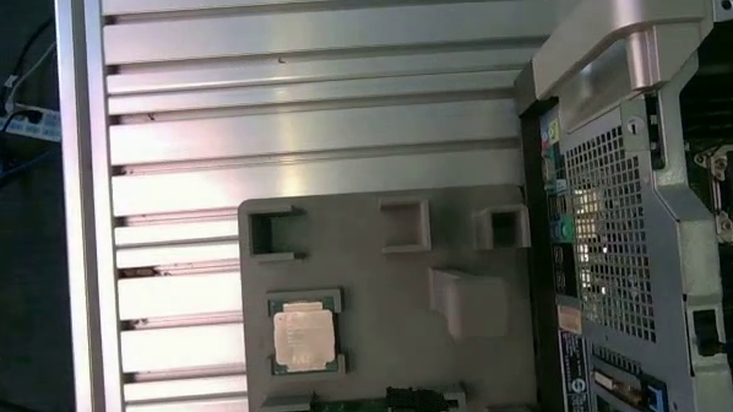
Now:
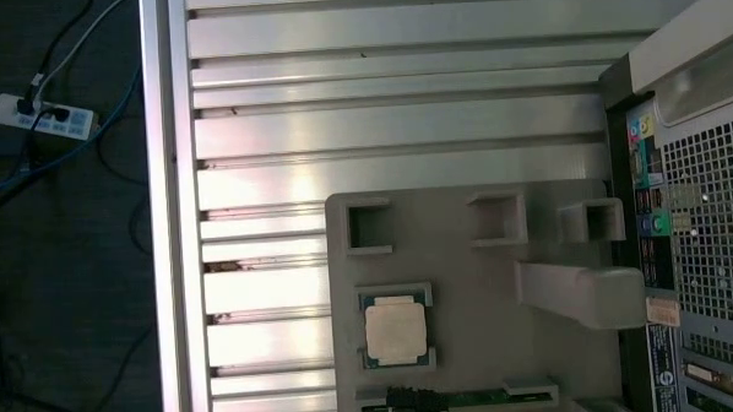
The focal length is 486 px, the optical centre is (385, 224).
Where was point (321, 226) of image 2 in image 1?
[235, 232]
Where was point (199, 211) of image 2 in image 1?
[113, 217]
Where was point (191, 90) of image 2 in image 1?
[107, 96]
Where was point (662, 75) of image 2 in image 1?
[555, 81]
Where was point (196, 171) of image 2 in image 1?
[111, 177]
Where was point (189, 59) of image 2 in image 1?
[105, 65]
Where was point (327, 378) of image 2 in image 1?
[239, 384]
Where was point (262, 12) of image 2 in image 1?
[179, 18]
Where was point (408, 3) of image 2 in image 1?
[326, 8]
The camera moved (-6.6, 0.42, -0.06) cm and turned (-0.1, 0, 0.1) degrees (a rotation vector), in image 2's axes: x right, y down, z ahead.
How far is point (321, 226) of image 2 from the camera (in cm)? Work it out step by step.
In image 1: (235, 232)
Lens distortion: small
Without the rotation = (235, 232) rotated by (0.1, 0, -0.1) degrees = (235, 231)
Parallax in x = 235 - 321 = -86 px
Pixels from centre = 235 - 385 = -150 px
Depth = (focal length * move right - pixels from centre * move ahead) / parallax = (486 * (-6.6) - (-150) * (-0.06)) / (-86) = (-3207.6 - 9) / (-86) = -3216.6 / (-86) = 37.4 cm
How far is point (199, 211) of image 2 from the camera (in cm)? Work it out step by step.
In image 1: (113, 217)
Lens distortion: small
Without the rotation = (113, 217) rotated by (0.1, 0, -0.1) degrees = (113, 217)
Parallax in x = 113 - 199 = -86 px
Pixels from centre = 113 - 385 = -272 px
Depth = (focal length * move right - pixels from centre * move ahead) / parallax = (486 * (-6.6) - (-272) * (-0.06)) / (-86) = (-3207.6 - 16.32) / (-86) = -3223.92 / (-86) = 37.5 cm
